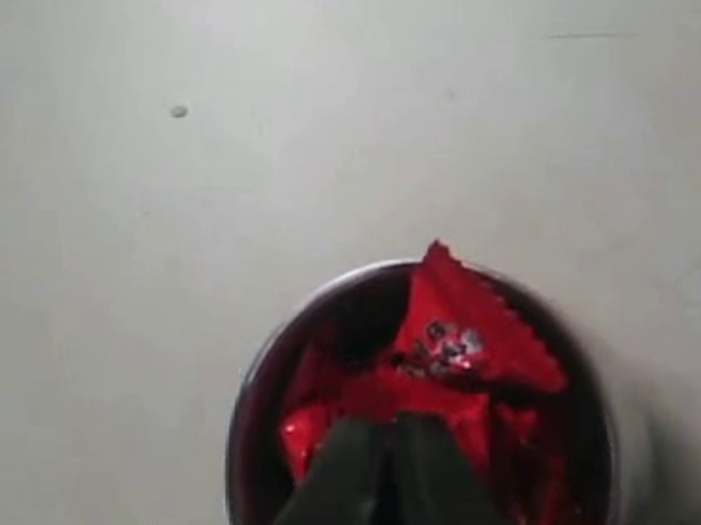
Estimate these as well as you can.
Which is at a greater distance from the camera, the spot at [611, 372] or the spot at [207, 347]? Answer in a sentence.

Between the spot at [611, 372] and the spot at [207, 347], the one lying at greater depth is the spot at [207, 347].

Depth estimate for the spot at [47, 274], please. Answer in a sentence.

Relative to the camera, the spot at [47, 274] sits at a depth of 28.3 centimetres.

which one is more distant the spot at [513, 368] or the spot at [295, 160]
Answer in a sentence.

Depth comparison of the spot at [513, 368] and the spot at [295, 160]: the farther is the spot at [295, 160].

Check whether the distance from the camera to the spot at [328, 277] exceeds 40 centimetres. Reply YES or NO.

NO

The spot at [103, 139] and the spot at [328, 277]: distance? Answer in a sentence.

The real-world distance between the spot at [103, 139] and the spot at [328, 277] is approximately 8.6 centimetres.

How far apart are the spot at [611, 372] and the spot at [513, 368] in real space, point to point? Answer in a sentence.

The spot at [513, 368] lies at a distance from the spot at [611, 372] of about 8.0 centimetres.

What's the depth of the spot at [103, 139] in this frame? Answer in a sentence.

The range from the camera to the spot at [103, 139] is 28.7 centimetres.

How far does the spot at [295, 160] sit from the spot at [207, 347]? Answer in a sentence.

The spot at [207, 347] and the spot at [295, 160] are 5.7 centimetres apart.

